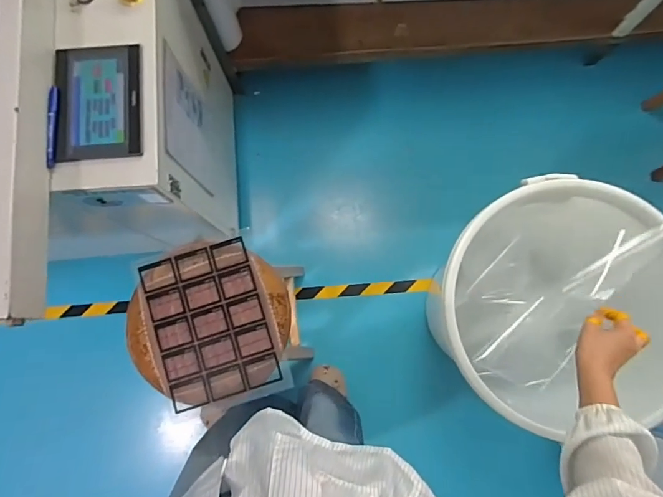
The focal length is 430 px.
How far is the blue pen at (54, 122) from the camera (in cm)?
71.9
